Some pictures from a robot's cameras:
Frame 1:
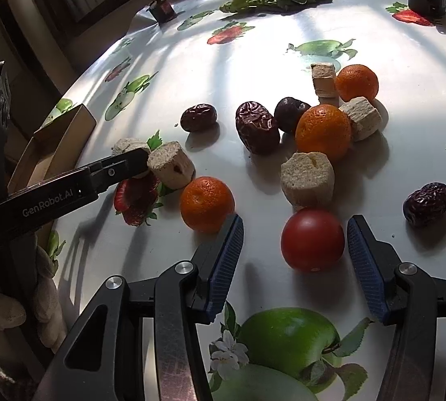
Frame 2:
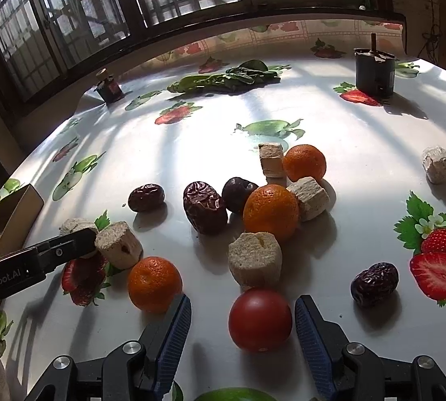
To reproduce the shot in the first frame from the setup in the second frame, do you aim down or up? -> Down
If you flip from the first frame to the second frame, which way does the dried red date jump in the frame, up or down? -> Down
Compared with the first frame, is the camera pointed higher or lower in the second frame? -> Higher
